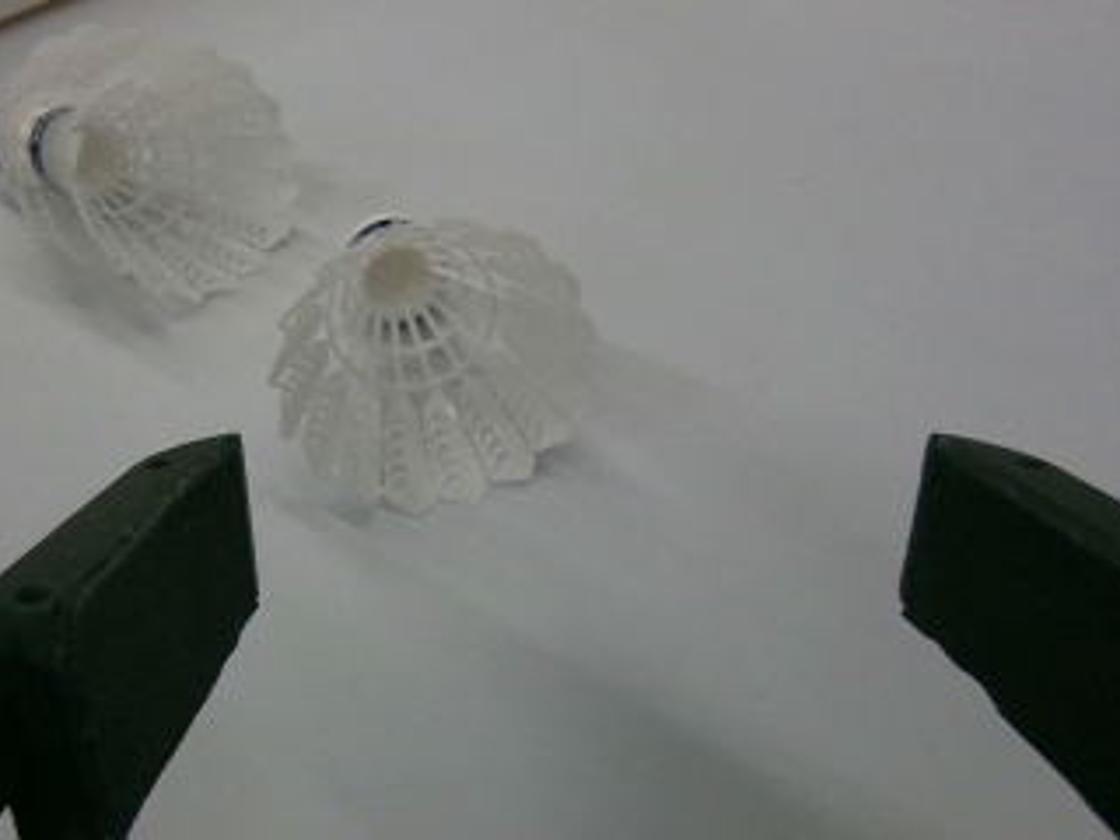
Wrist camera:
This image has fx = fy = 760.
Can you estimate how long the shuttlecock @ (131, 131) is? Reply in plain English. Looks like 9.1 cm.
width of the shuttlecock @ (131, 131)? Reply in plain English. About 6.3 cm across.
